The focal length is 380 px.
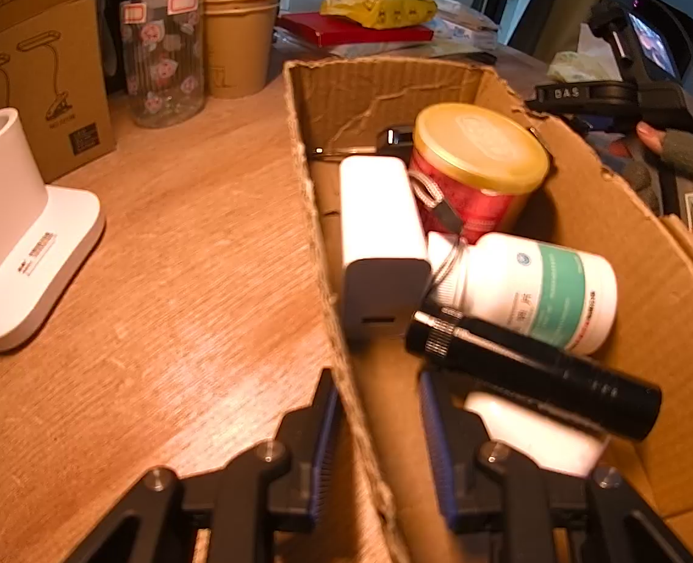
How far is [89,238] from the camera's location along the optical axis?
158 mm

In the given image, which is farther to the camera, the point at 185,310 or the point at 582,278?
the point at 185,310

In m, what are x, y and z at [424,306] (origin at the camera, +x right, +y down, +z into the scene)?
(0.025, 0.008, 0.118)

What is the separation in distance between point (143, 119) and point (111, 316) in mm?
178

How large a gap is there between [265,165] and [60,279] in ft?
0.451

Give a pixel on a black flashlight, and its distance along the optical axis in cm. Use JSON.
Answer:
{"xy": [533, 370], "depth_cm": 9.8}

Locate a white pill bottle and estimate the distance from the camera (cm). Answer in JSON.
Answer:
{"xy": [545, 285], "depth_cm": 11.8}

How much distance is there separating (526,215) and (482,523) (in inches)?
6.33

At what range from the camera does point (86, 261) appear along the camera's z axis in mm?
159

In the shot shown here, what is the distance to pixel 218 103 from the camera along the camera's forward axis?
28.0 cm

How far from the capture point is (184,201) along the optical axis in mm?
194

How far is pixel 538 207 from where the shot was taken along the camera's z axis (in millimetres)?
171

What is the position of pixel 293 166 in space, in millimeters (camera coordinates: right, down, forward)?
(-33, -71, 223)

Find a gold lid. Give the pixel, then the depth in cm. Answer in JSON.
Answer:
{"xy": [478, 163], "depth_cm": 12.4}

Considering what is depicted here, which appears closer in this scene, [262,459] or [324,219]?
[262,459]

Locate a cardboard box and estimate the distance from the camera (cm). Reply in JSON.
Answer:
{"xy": [679, 285], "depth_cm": 9.4}

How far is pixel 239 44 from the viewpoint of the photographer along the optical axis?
248 millimetres

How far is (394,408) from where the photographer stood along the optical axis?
12.9cm

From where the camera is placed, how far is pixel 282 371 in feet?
0.449

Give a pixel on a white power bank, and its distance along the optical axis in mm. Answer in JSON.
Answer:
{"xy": [380, 236], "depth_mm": 115}

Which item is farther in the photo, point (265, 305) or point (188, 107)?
point (188, 107)

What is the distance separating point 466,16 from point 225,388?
582 millimetres
